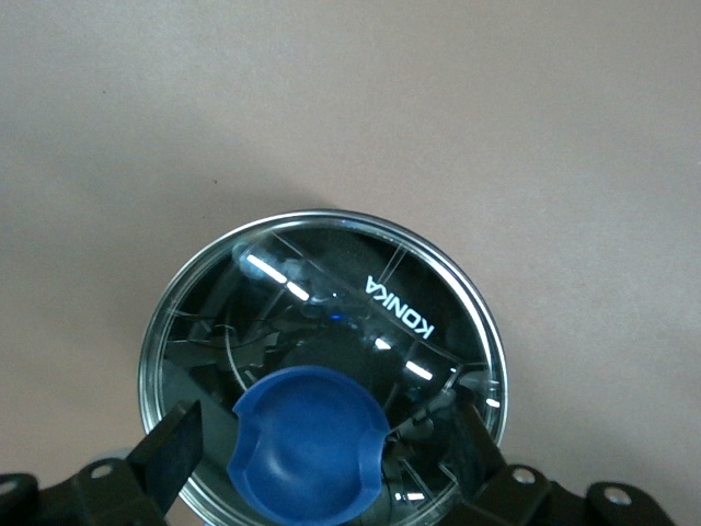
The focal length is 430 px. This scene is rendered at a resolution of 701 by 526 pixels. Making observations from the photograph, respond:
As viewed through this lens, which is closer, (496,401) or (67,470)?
(496,401)

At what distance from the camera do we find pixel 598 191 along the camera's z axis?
0.265 m

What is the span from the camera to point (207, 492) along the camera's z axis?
0.207 m

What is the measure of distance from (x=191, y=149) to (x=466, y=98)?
17.6cm

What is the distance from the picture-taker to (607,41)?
254mm

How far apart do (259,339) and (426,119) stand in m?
0.166

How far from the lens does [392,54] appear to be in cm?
25.9

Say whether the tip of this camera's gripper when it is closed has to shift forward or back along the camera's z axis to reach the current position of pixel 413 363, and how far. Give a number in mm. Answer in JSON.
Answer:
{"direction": "forward", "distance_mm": 37}

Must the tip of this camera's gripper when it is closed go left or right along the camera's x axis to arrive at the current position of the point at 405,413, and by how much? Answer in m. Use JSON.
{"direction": "right", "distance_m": 0.036}

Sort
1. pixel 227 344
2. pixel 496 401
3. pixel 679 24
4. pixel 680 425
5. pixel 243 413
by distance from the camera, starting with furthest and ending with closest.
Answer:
1. pixel 680 425
2. pixel 679 24
3. pixel 227 344
4. pixel 496 401
5. pixel 243 413

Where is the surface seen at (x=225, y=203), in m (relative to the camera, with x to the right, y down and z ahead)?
(-0.083, -0.041, 0.273)

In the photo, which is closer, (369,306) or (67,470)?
(369,306)

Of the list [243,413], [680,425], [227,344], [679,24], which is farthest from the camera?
[680,425]

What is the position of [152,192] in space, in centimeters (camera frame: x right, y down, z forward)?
(-13.0, -4.9, 27.3)

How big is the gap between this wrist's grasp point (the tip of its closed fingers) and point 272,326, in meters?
0.065

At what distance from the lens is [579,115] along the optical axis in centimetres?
26.0

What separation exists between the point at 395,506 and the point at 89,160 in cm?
27.5

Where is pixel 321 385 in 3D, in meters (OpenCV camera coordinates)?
(-0.012, 0.042, 0.151)

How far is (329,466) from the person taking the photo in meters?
0.152

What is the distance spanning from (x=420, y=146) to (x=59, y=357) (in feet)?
0.920

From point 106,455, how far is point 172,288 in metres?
0.184

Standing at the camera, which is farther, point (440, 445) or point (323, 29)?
point (323, 29)

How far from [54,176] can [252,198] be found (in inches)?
5.16

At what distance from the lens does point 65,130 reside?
0.270 metres

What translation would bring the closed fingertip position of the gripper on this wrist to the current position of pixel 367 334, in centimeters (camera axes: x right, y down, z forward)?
(1.7, -3.0, 4.0)

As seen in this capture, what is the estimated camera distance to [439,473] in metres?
0.206

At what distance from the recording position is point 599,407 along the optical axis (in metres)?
0.283
